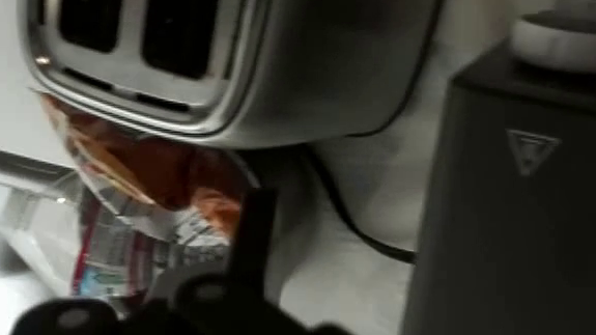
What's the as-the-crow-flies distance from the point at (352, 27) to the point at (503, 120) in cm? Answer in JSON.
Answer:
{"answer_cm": 13.0}
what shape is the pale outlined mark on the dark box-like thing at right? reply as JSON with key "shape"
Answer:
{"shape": "triangle"}
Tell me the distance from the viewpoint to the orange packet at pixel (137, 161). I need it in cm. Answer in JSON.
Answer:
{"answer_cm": 42.6}
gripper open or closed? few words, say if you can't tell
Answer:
can't tell from this view
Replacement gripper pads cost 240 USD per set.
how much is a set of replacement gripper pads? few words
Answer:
240 USD
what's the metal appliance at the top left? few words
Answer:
a toaster
